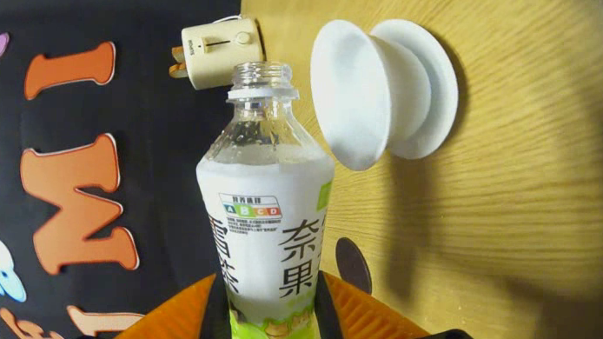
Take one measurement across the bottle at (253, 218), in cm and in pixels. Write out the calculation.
Physical size ≈ 4.4 cm
Edge pixels: (209, 215), (324, 225)
Size in pixels = √((324 - 209)² + (225 - 215)²) = 115 px
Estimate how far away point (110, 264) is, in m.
0.55
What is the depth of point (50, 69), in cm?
58.7
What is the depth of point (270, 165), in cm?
8.9
